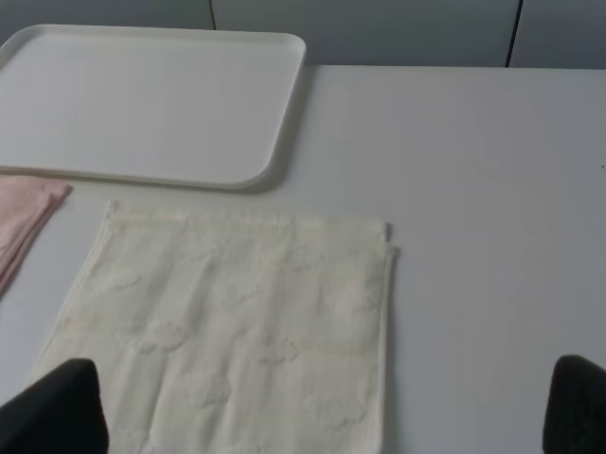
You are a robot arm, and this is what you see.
lens-to-tray at <143, 100> distance:
60.1 centimetres
can see the cream towel:
yes
